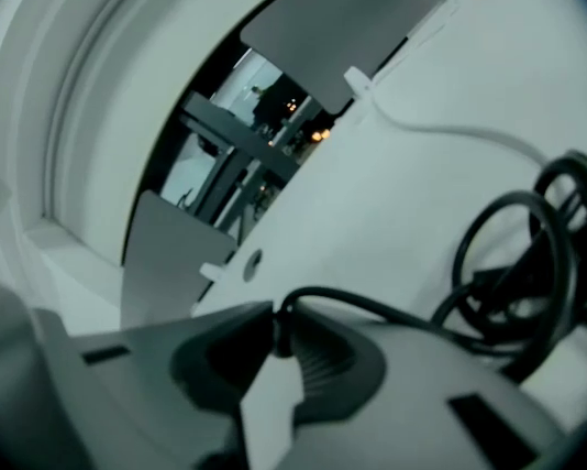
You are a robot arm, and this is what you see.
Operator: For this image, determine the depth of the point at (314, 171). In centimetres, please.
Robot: 27
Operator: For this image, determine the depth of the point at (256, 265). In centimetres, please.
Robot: 27
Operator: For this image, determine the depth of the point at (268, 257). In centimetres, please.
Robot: 26
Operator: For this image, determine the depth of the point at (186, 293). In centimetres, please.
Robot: 42
